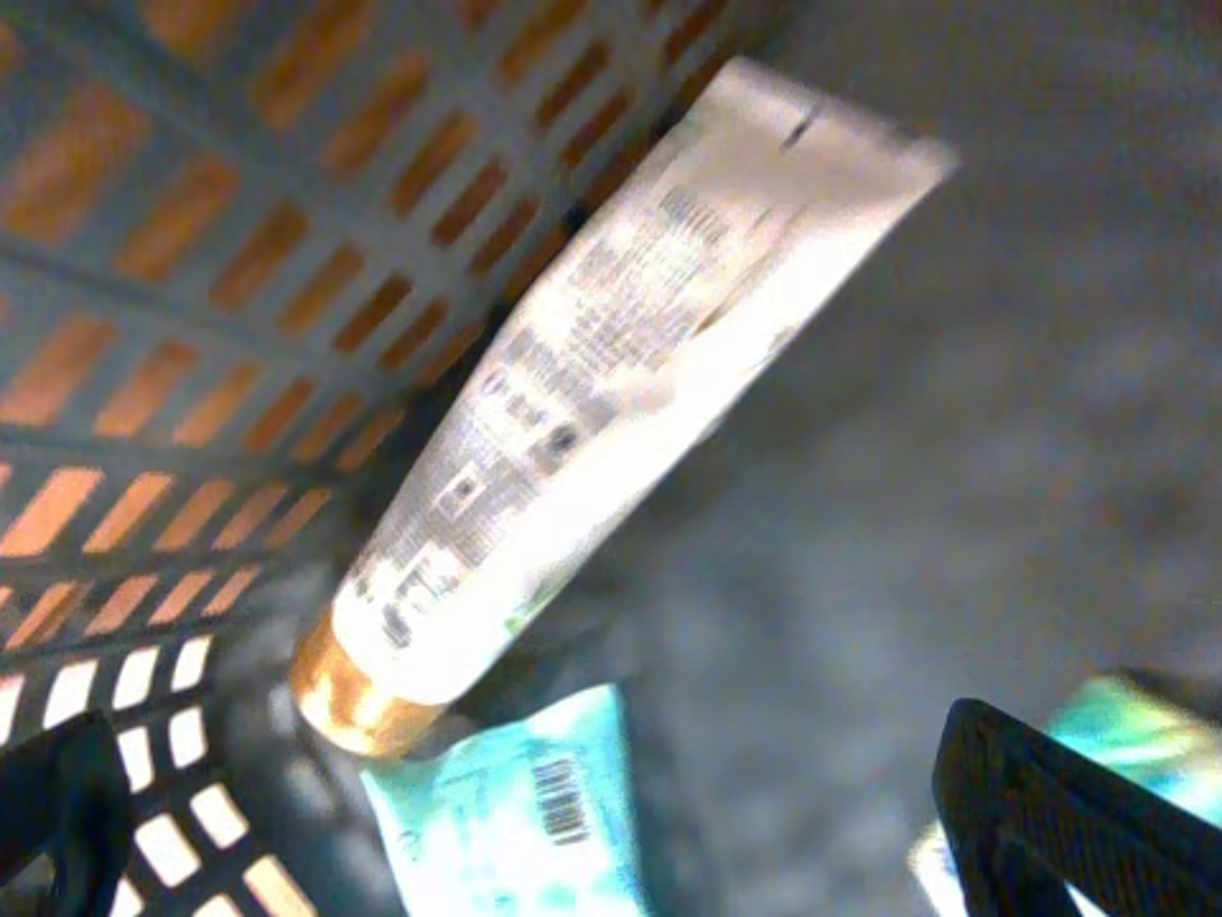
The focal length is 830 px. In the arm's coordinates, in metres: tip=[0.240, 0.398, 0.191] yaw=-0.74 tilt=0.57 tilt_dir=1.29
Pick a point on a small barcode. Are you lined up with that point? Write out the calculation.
Small barcode: pixel (561, 801)
Where the gripper would land: (680, 598)
Error right in the picture ≈ -0.035 m
Error up in the picture ≈ -0.061 m
Picture right, in the arm's axes = (cos(yaw), sin(yaw)) = (cos(-0.74), sin(-0.74)) = (0.738, -0.674)
Picture up, in the arm's axes = (-sin(yaw), cos(yaw)) = (0.674, 0.738)
Move = error right × picture right + error up × picture up = -0.035 × (0.738, -0.674) + (-0.061) × (0.674, 0.738) = (-0.067, -0.021) m
New position = tip + move = (0.240, 0.398) + (-0.067, -0.021) = (0.173, 0.377) m
Distance to move = √((-0.067)² + (-0.021)²) = 0.070 m
Lined up (within 0.02 m)? 0.070 ≥ 0.02, so no
